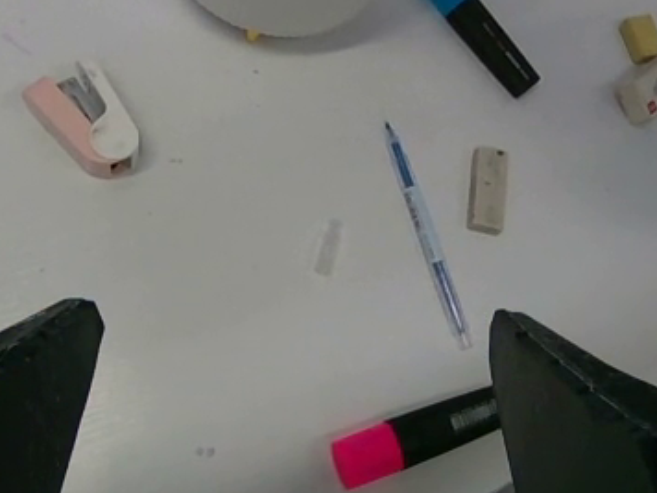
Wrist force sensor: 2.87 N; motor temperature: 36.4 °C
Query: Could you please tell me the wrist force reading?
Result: 2.87 N
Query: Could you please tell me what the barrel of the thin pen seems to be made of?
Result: Clear plastic
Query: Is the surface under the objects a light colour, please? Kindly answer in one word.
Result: Yes
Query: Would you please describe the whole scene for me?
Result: Several stationery items are spread out on a pale, slightly marked surface, including a thin blue pen, a small pink and white stapler, and two thick markers with black parts, one pink and one blue. A beige block like an eraser lies near the pen, with two more small blocks at the upper right and part of a rounded pale object at the top. Two dark gripper fingers reach in from the lower left and right.
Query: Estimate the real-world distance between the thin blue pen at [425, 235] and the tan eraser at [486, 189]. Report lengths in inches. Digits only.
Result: 2.0
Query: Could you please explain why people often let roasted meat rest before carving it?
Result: Resting helps the meat keep more of its juices when it is cut.
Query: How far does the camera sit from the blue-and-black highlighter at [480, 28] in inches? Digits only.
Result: 18.8
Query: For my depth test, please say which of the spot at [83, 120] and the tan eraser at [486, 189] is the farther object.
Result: tan eraser
